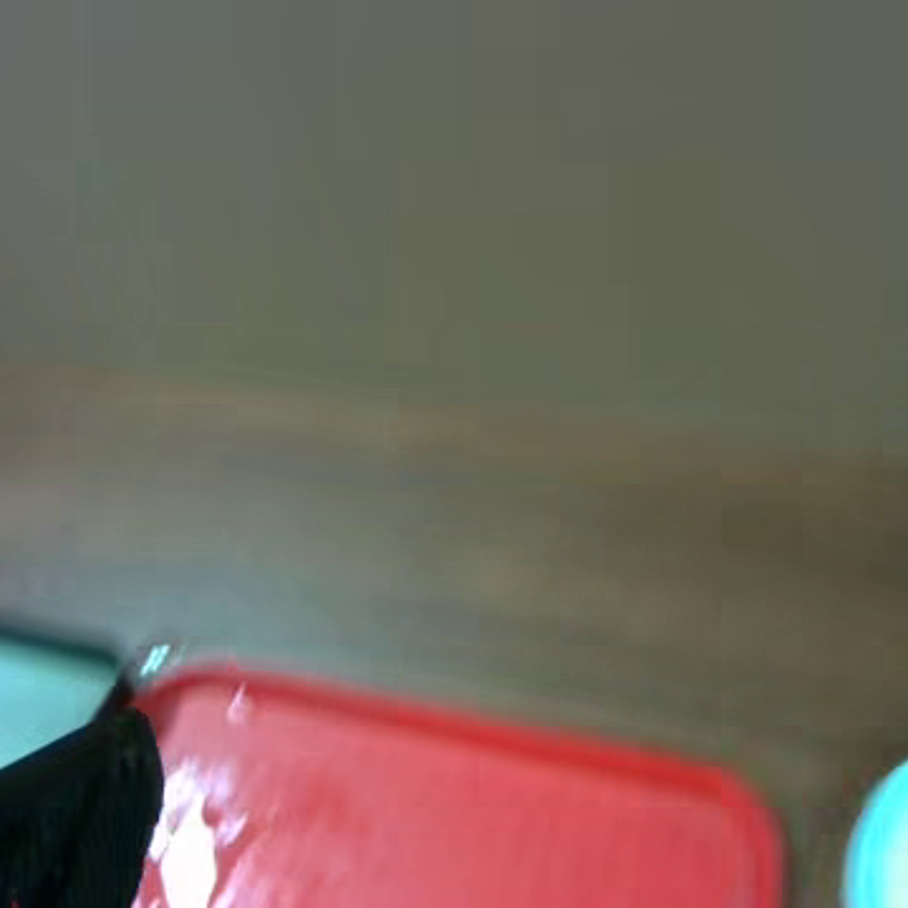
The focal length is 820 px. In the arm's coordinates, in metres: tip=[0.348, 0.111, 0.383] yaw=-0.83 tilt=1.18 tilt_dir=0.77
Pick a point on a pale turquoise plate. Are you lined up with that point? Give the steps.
Pale turquoise plate: pixel (901, 833)
Spot straight below the gripper: below the image
Gap right in the image ≈ 0.157 m
Gap up in the image ≈ 0.105 m
Image right, in the arm's axes = (cos(yaw), sin(yaw)) = (cos(-0.83), sin(-0.83)) = (0.675, -0.738)
Image up, in the arm's axes = (-sin(yaw), cos(yaw)) = (0.738, 0.675)
Move = gap right × image right + gap up × image up = 0.157 × (0.675, -0.738) + 0.105 × (0.738, 0.675) = (0.183, -0.045) m
Goal = tip + move = (0.348, 0.111) + (0.183, -0.045) = (0.531, 0.066) m
Length of the move = √(0.183² + (-0.045)²) = 0.188 m
Lined up (within 0.02 m)? 0.188 ≥ 0.02, so no
